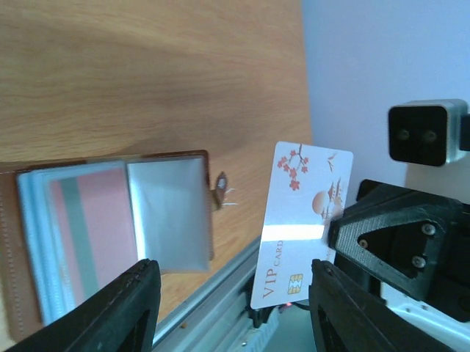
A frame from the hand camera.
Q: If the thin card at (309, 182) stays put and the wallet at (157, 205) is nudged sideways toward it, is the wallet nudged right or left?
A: right
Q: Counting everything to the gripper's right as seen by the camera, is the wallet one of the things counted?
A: no
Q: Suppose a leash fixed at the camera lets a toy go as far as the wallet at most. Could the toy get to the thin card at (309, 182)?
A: yes
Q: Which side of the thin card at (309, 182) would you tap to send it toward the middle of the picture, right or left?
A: right
